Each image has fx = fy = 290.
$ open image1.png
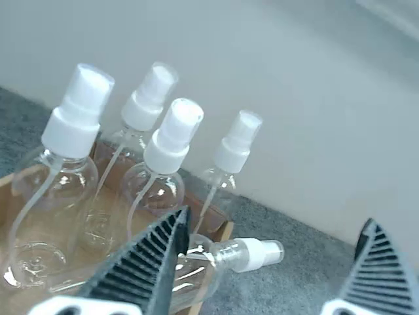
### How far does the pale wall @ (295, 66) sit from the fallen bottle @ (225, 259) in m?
around 0.211 meters

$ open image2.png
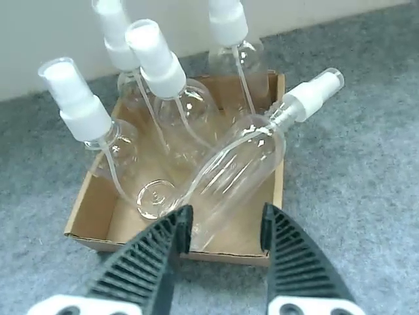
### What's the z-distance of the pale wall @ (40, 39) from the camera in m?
around 0.333 meters

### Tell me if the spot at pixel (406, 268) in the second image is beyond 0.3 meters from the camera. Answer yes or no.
no

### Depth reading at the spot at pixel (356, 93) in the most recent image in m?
around 0.277 meters

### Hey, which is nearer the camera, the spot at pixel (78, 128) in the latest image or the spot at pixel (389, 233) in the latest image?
the spot at pixel (78, 128) in the latest image

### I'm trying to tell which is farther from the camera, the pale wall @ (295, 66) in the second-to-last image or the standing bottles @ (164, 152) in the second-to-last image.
the pale wall

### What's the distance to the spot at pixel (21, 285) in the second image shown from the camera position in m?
around 0.255 meters

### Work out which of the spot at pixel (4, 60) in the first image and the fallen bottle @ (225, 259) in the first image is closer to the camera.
the fallen bottle @ (225, 259) in the first image

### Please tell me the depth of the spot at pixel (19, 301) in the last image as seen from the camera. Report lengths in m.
around 0.247 meters

